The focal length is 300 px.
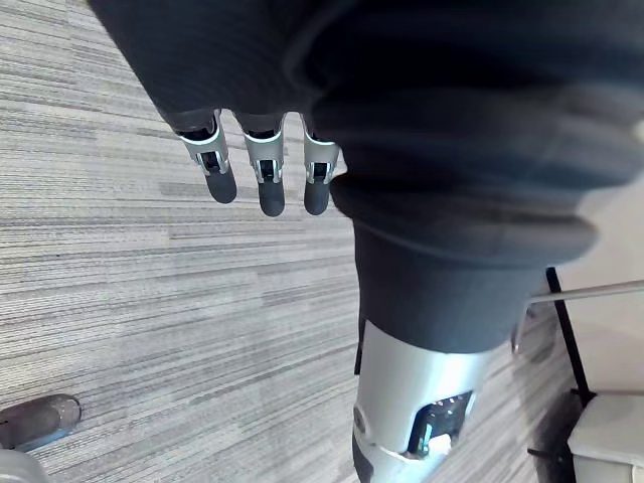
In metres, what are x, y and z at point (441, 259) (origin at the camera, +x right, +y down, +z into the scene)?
(0.021, 0.002, 0.056)

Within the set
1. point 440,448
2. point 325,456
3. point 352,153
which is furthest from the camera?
point 325,456

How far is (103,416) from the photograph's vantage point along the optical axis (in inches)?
18.32

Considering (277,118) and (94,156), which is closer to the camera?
(277,118)

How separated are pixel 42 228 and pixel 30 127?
0.165m

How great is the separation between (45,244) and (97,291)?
9.9 cm

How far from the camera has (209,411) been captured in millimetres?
550

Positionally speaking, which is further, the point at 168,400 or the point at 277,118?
the point at 168,400

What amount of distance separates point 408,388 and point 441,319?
0.071 feet

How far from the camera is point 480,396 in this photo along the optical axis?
1.067 metres

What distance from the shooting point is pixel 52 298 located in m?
0.457

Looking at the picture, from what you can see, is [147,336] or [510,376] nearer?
[147,336]

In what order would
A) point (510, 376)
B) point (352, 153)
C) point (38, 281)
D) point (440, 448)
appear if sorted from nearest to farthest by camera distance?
point (352, 153), point (440, 448), point (38, 281), point (510, 376)

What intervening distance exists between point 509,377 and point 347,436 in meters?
0.846

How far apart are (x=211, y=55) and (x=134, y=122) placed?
63.3cm

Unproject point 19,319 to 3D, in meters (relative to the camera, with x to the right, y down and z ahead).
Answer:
(-0.442, 0.098, 0.432)

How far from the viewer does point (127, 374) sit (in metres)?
0.492

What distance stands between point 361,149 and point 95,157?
628mm

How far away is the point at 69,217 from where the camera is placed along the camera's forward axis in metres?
0.485

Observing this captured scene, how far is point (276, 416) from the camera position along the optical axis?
620 mm

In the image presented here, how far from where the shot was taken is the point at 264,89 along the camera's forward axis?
0.230ft

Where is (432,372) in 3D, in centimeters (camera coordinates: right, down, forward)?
(2.3, 2.7, 6.8)

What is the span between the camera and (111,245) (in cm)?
51.0
